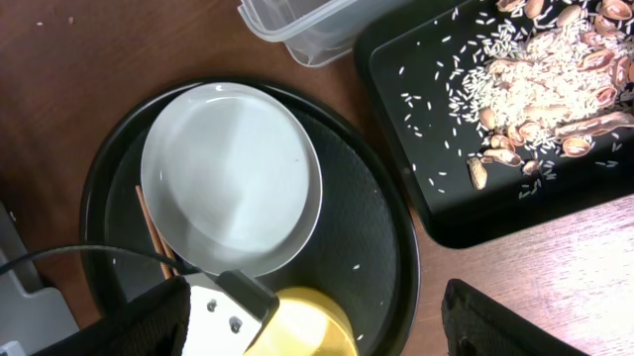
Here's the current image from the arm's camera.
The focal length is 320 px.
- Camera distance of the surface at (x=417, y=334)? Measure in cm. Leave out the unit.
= 30.4
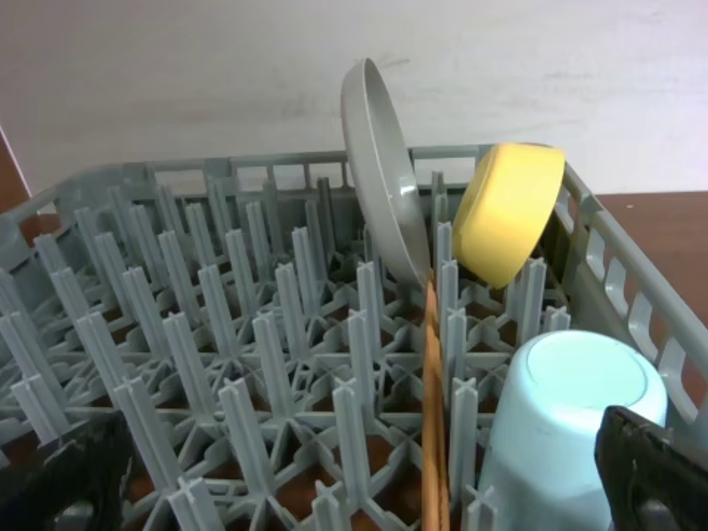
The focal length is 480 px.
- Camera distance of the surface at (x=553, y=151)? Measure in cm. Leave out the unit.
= 34.1
